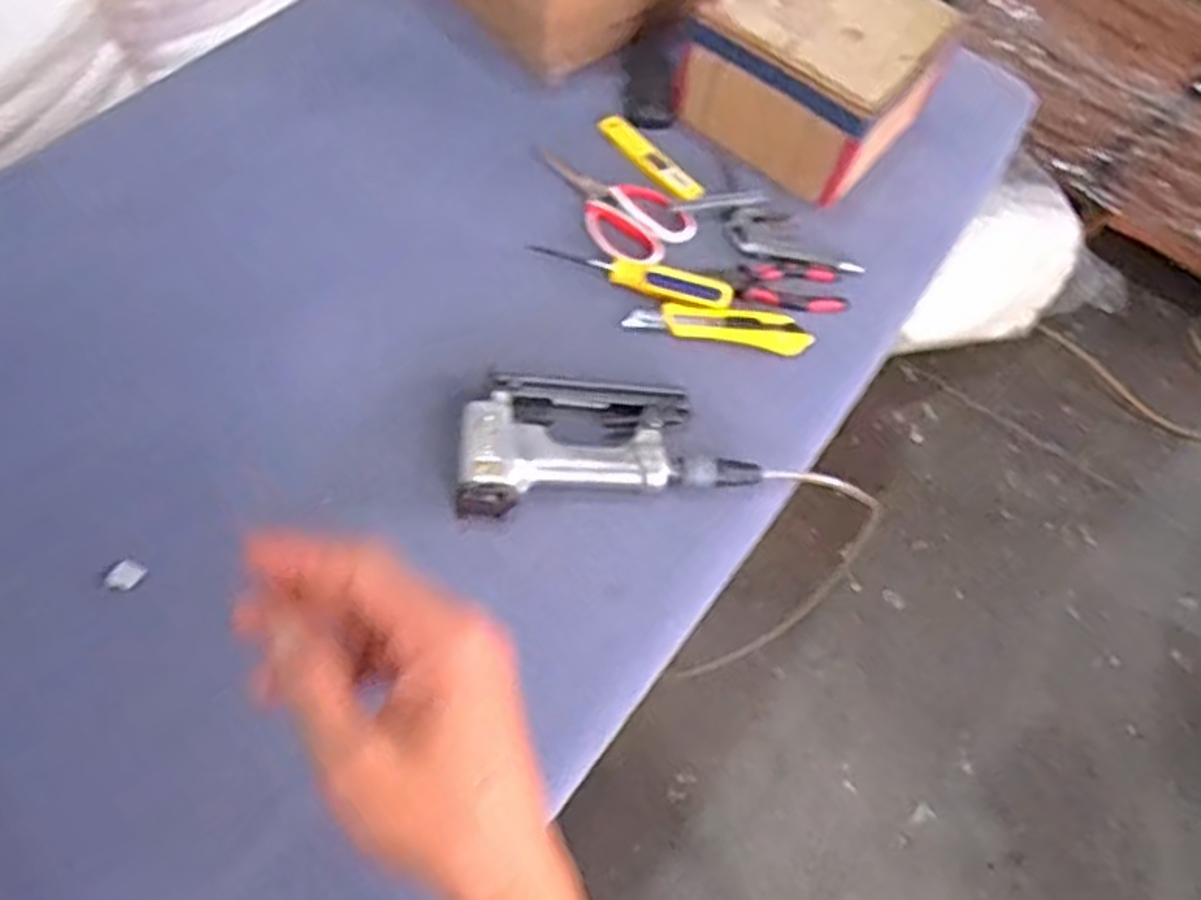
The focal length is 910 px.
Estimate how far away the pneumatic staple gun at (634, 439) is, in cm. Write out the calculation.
Opposite edges: (456, 510), (762, 470)
Real span across the line of sight ≈ 26.1 cm
Apparent span = sqrt((762 - 456)^2 + (510 - 470)^2) = 309 px
Distance = focal length * real span / apparent span = 910 * 26.1 / 309 = 76.9 cm
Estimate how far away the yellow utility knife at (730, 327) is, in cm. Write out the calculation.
Opposite edges: (633, 310), (815, 342)
Real span across the line of sight ≈ 17.5 cm
Apparent span = sqrt((815 - 633)^2 + (342 - 310)^2) = 185 px
Distance = focal length * real span / apparent span = 910 * 17.5 / 185 = 86.1 cm
